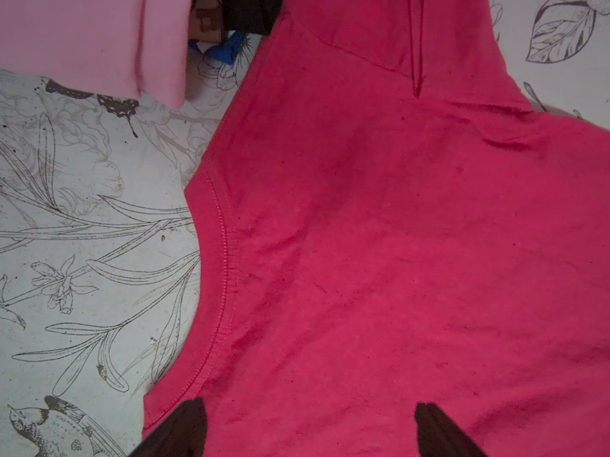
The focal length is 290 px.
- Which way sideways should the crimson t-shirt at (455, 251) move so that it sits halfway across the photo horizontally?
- Left
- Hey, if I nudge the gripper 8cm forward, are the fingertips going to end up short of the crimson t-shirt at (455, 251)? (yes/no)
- Yes
